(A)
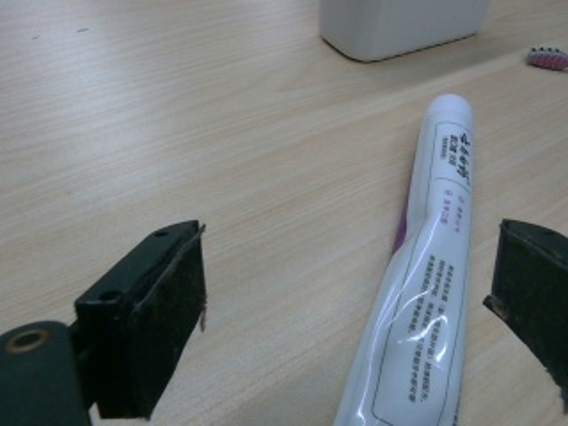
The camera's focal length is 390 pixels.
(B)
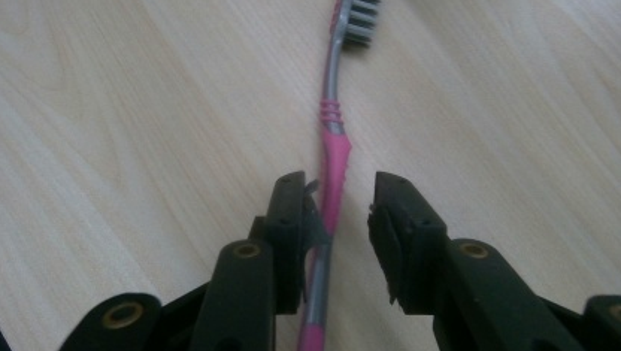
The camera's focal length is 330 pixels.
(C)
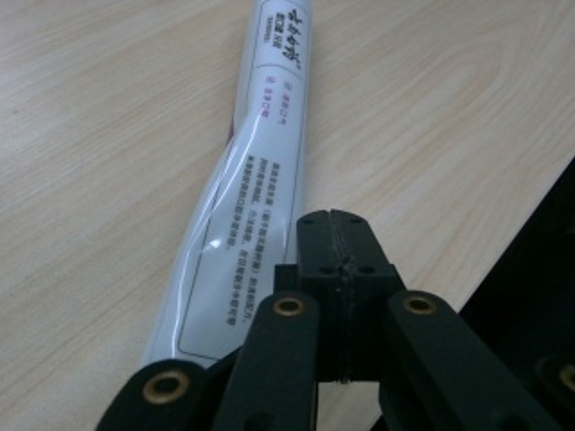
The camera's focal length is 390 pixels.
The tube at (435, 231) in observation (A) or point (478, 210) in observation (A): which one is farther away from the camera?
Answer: Point (478, 210) in observation (A) is more distant.
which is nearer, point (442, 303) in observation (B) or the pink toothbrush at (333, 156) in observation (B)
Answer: Point (442, 303) in observation (B) sits closer.
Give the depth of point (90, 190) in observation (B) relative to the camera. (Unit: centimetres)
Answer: I'd say 13.1 centimetres.
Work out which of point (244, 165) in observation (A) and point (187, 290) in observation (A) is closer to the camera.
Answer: That would be point (187, 290) in observation (A).
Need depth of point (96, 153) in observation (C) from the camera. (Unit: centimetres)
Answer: Its depth is about 15.7 centimetres.
